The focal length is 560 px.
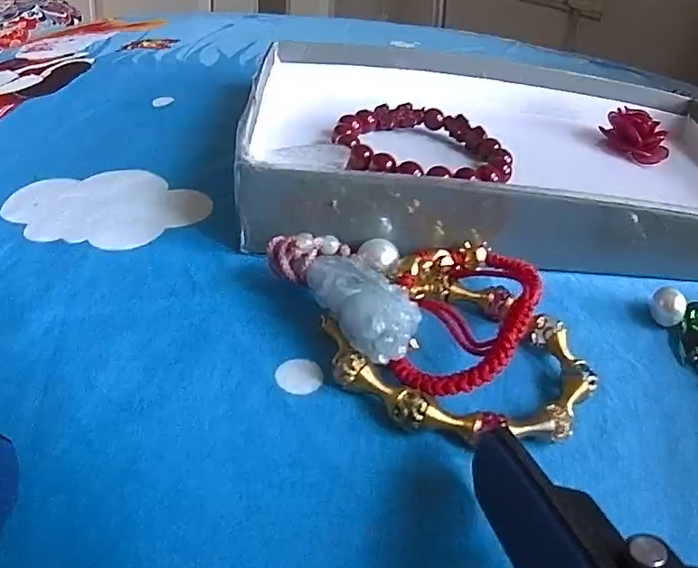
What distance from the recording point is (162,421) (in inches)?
5.10

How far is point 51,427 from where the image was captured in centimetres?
12.2

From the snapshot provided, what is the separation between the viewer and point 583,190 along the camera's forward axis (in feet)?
0.82

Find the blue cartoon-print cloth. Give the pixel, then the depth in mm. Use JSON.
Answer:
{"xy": [114, 392], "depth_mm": 134}

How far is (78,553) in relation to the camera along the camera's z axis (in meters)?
0.10

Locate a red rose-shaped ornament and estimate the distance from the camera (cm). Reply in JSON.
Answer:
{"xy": [634, 130], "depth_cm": 28.6}

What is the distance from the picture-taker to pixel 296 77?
0.991ft

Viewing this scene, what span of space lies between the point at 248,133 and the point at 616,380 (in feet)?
0.48

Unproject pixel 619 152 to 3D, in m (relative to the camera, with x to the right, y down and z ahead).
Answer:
(0.163, -0.075, 0.297)

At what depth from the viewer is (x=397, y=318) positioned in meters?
0.14

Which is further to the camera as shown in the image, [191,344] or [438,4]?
[438,4]

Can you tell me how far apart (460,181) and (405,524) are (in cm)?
10.6

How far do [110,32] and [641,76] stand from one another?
0.54m

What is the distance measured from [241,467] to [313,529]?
2.3 centimetres

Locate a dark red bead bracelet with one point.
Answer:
(421, 144)

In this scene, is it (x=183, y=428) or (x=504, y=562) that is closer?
(x=504, y=562)

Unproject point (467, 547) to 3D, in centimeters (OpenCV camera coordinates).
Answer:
(2.8, 5.7, 11.2)

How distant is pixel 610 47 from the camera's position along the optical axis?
0.80 metres

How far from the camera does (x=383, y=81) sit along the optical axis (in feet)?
1.02

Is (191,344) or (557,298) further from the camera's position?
(557,298)
